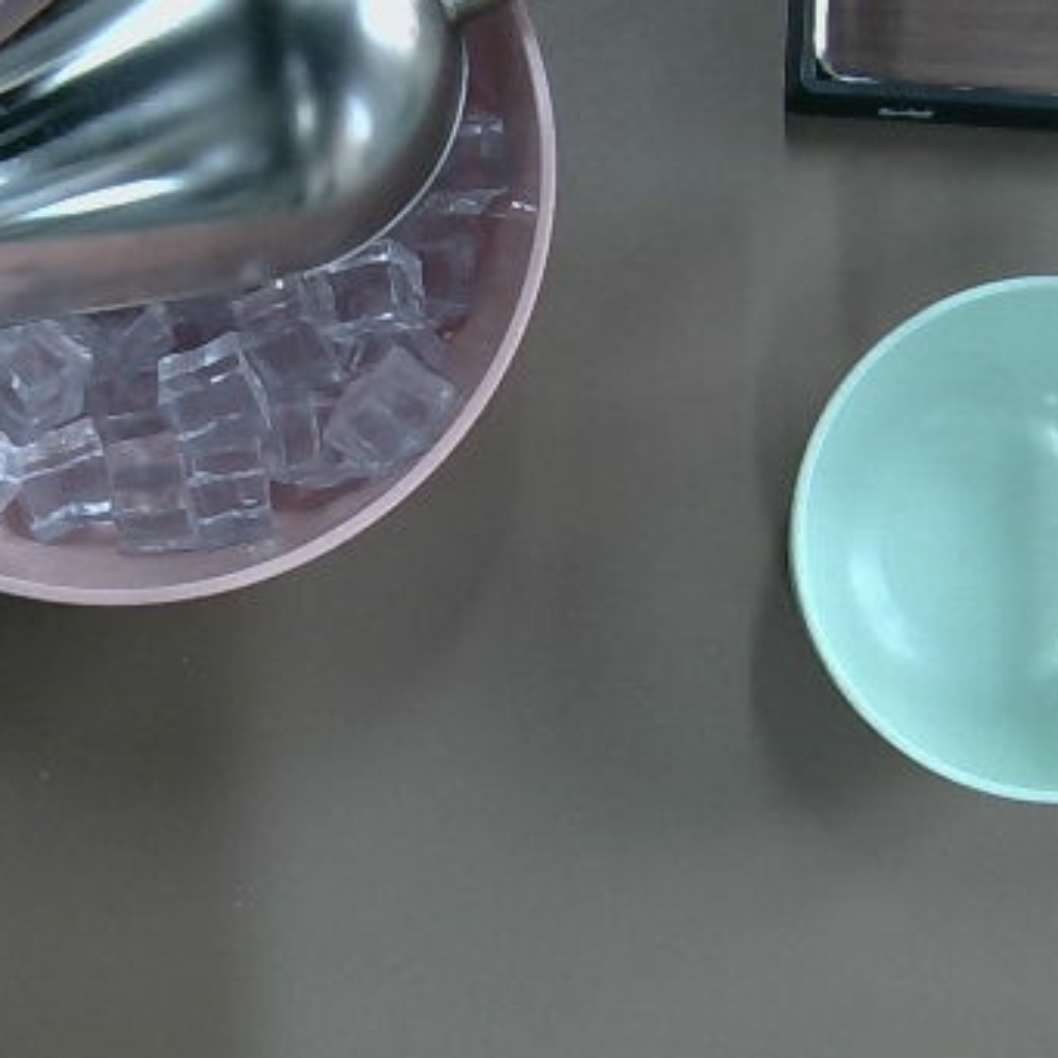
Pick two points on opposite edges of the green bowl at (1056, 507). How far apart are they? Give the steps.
True span ≈ 13.4 cm
Opposite edges: (1053, 277), (1053, 802)
Span in the image = 802 - 277 = 525 px
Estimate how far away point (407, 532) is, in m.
0.42
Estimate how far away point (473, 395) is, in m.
0.32
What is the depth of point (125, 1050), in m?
0.41
